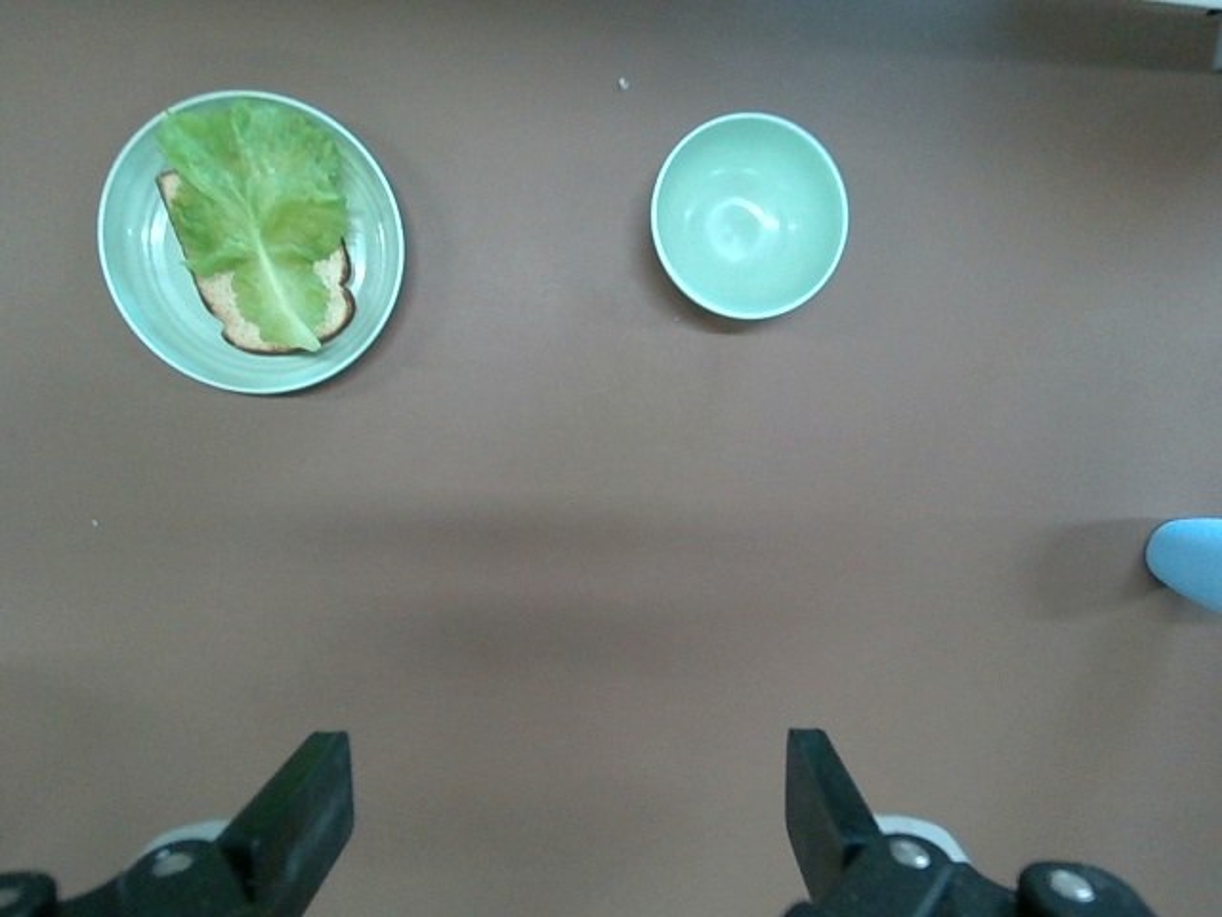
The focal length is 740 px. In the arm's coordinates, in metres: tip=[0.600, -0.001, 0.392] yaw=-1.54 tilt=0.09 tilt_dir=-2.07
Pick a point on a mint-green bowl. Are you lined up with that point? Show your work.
Mint-green bowl: at (749, 214)
Going straight down, the gripper lands at: (562, 480)
Gap right in the image ≈ 0.138 m
Gap up in the image ≈ 0.190 m
Image right, in the arm's axes = (cos(yaw), sin(yaw)) = (cos(-1.54), sin(-1.54)) = (0.031, -1.000)
Image up, in the arm's axes = (-sin(yaw), cos(yaw)) = (1.000, 0.031)
Move = gap right * image right + gap up * image up = 0.138 * (0.031, -1.000) + 0.190 * (1.000, 0.031) = (0.194, -0.132) m
Target = tip + move = (0.600, -0.001) + (0.194, -0.132) = (0.794, -0.133) m
Distance to move = sqrt(0.194^2 + (-0.132)^2) = 0.235 m
Lined up (within 0.02 m)? 0.235 >= 0.02, so no
